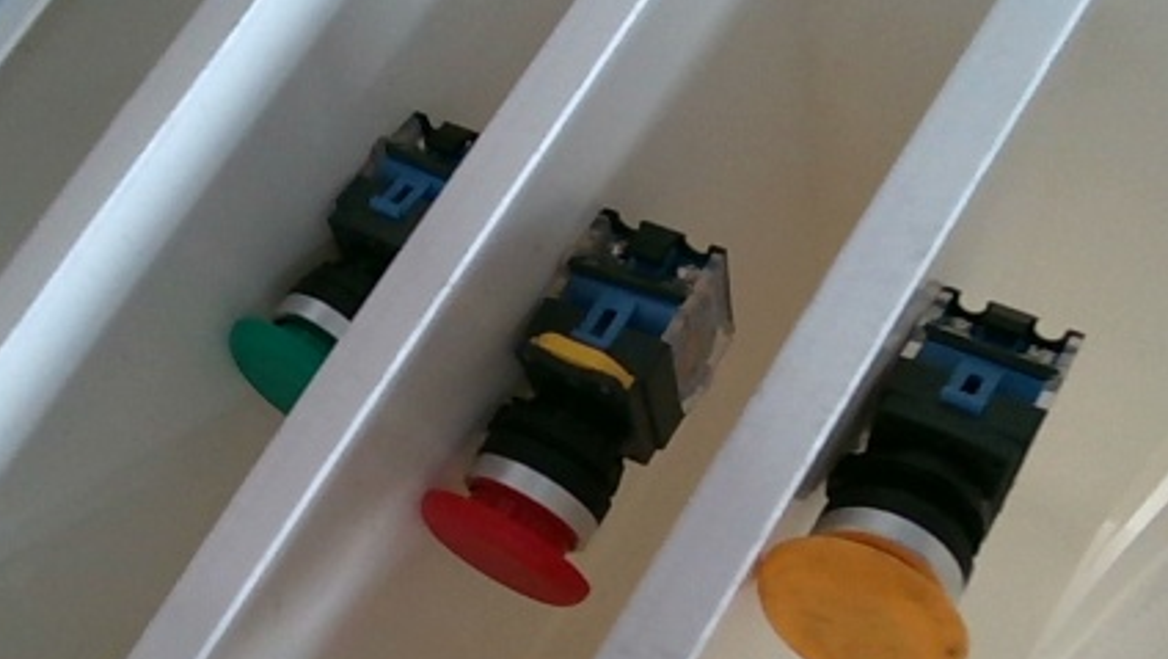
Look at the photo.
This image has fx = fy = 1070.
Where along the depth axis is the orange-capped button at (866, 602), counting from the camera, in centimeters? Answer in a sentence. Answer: From the viewpoint of this photo, the orange-capped button at (866, 602) is 19 cm away.
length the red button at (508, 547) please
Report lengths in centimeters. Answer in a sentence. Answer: In the real world, the longest dimension of the red button at (508, 547) is about 3 cm.
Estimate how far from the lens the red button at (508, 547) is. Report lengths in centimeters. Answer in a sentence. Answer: The z-distance from the camera to the red button at (508, 547) is 21 cm.
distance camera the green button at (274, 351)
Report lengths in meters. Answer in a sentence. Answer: The camera sees the green button at (274, 351) at a depth of 0.24 m.
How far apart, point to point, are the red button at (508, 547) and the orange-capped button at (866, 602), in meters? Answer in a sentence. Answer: distance from the red button at (508, 547) to the orange-capped button at (866, 602) is roughly 0.07 m
